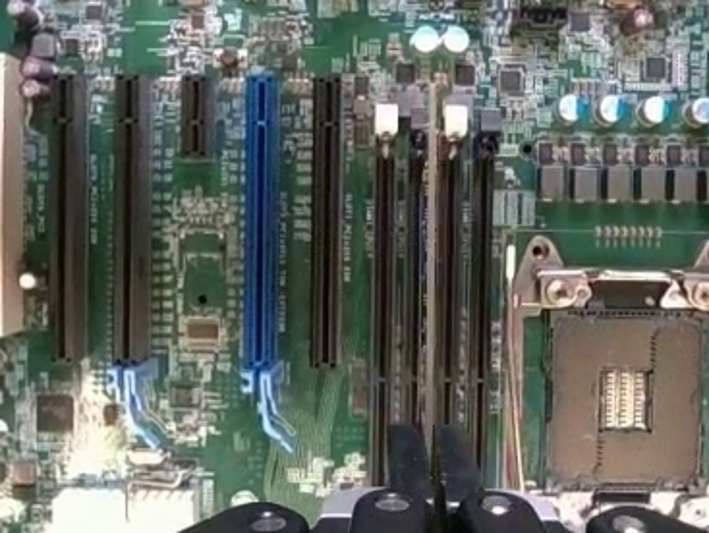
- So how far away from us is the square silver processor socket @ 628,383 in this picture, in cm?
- Somewhere near 24.1 centimeters.
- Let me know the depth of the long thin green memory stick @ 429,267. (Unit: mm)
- Roughly 237 millimeters.
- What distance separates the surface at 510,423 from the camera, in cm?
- I'd say 24.1 centimeters.
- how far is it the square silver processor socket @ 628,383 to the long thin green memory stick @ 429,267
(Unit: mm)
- About 73 millimeters.
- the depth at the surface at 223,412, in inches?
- Roughly 9.6 inches.
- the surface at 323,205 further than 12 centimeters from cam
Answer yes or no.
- yes
